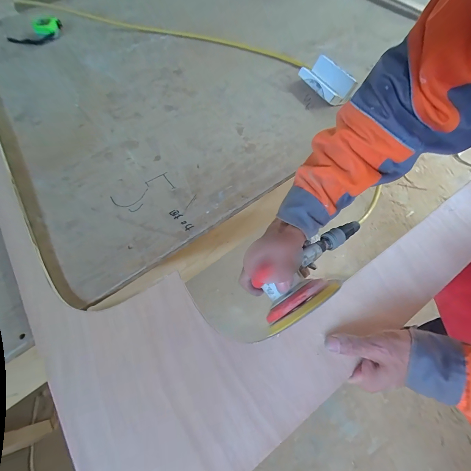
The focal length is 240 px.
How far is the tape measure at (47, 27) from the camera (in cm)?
69.1
